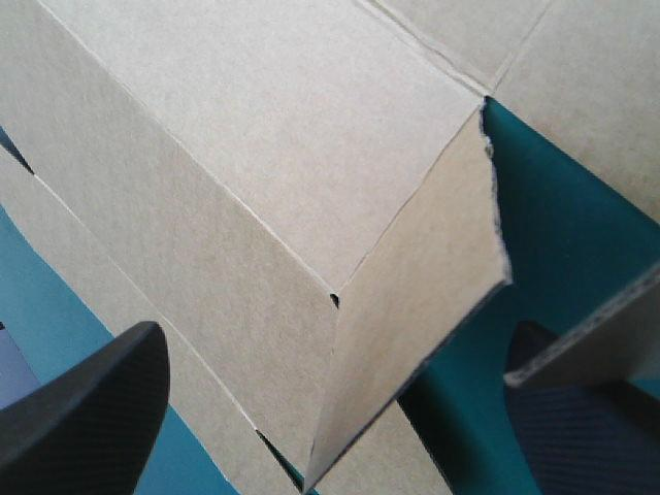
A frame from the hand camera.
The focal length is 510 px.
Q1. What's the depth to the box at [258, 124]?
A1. Approx. 21.5 cm.

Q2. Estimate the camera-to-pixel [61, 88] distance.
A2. Approx. 31.5 cm.

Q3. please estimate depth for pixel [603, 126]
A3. Approx. 13.6 cm.

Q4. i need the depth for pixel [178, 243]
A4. Approx. 29.5 cm.

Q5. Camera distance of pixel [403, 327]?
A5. Approx. 11.9 cm.

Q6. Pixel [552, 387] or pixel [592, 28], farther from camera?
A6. Pixel [592, 28].

